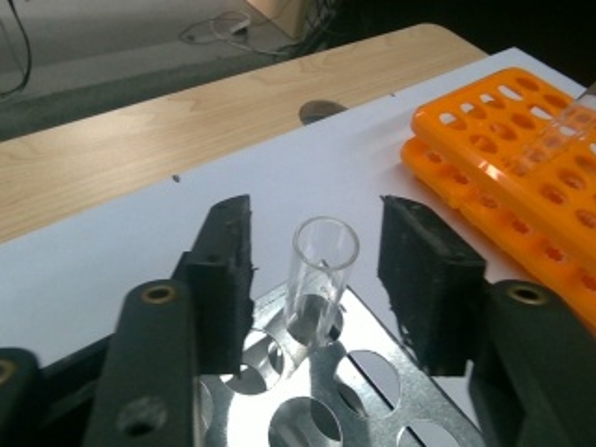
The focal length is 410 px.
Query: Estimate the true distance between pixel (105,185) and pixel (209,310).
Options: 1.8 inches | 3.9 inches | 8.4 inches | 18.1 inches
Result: 8.4 inches
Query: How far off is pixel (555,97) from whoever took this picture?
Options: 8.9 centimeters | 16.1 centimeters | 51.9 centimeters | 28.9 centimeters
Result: 28.9 centimeters
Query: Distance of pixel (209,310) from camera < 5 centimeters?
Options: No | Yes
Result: No
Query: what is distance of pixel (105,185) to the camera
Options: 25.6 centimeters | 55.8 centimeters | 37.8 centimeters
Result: 25.6 centimeters
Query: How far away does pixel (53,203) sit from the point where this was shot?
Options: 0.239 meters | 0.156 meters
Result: 0.239 meters
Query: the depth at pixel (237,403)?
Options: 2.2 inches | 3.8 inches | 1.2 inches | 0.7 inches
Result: 3.8 inches
